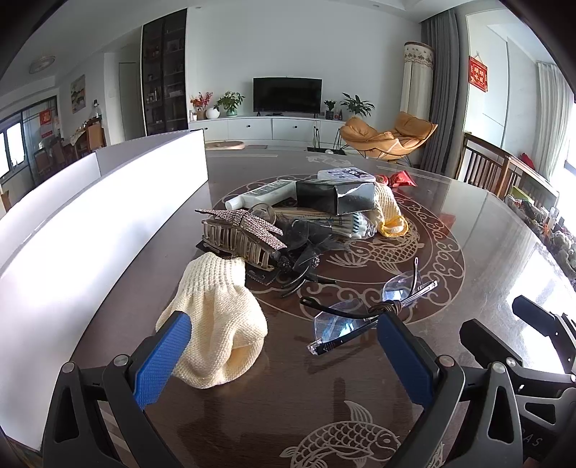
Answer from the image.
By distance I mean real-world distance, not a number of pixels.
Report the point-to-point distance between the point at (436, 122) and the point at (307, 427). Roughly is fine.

3.5 m.

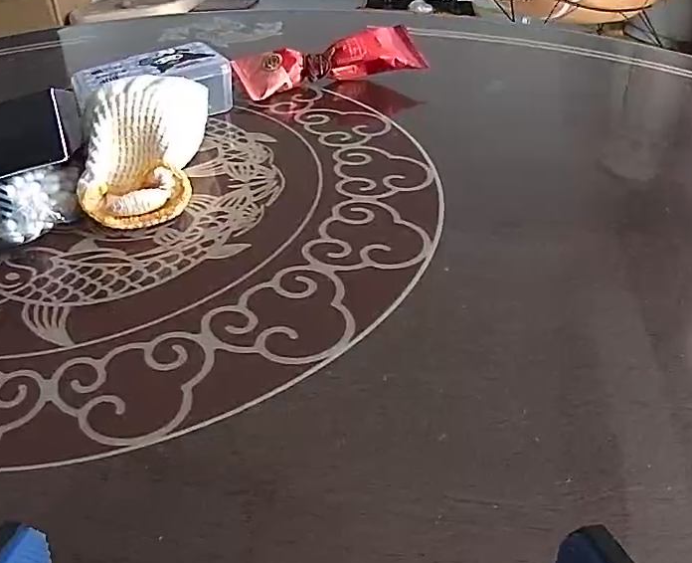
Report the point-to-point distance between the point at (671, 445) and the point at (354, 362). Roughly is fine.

0.1 m.

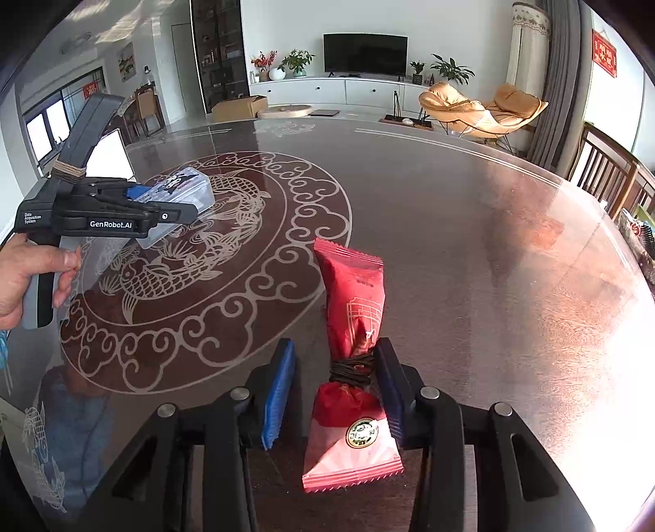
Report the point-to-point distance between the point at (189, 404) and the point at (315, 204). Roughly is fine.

0.2 m.

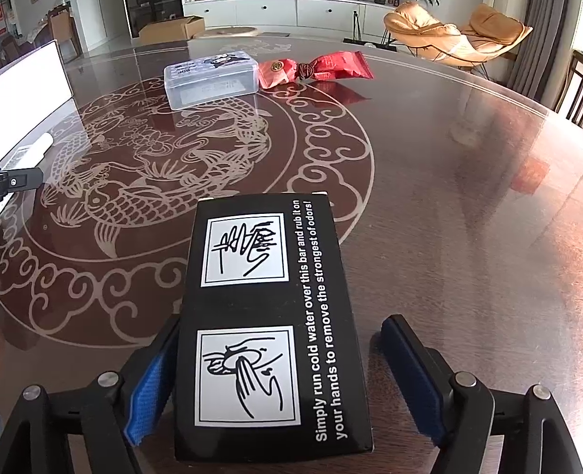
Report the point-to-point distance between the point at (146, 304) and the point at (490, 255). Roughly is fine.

0.2 m.

